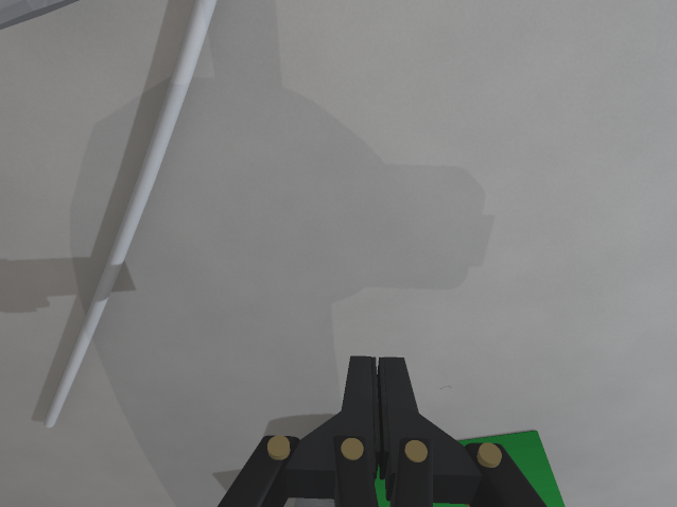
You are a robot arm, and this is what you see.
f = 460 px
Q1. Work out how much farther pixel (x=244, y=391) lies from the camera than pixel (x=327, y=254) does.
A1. 45 millimetres

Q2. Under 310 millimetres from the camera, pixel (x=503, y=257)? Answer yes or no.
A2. yes

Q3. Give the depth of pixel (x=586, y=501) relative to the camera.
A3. 251 millimetres

